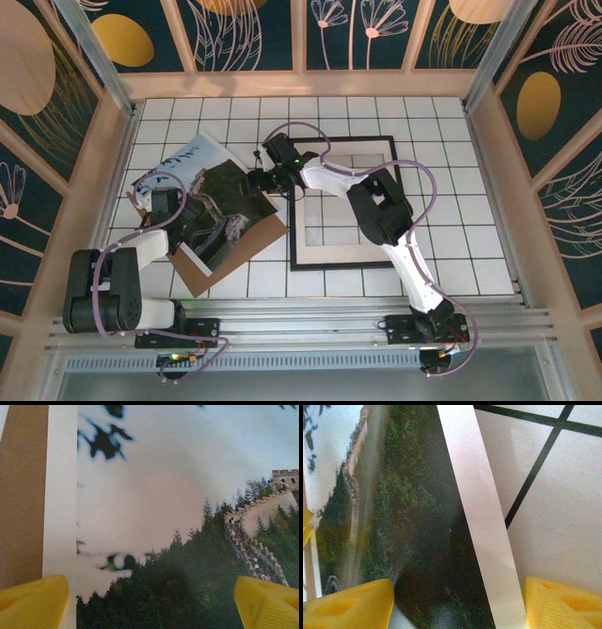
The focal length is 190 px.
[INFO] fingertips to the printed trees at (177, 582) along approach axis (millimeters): 15
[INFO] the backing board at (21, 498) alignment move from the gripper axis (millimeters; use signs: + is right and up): -69, 38
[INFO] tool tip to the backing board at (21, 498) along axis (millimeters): 23
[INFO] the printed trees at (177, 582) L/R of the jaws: right
